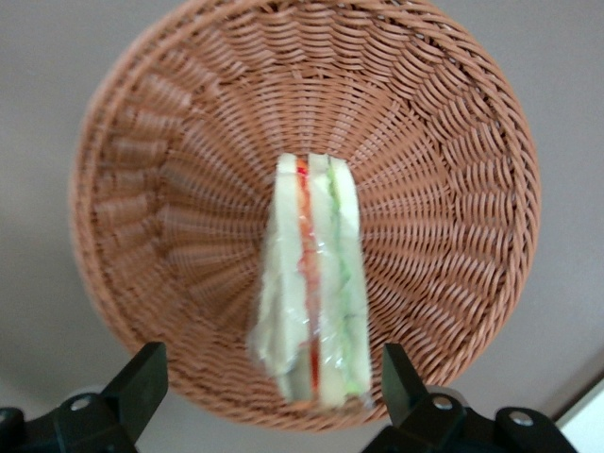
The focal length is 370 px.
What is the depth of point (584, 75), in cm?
25.2
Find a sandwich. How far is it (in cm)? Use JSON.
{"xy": [312, 302], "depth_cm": 17.8}
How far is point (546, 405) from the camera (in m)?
0.317
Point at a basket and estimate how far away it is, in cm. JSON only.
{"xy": [434, 142], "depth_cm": 25.7}
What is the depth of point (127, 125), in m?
0.229
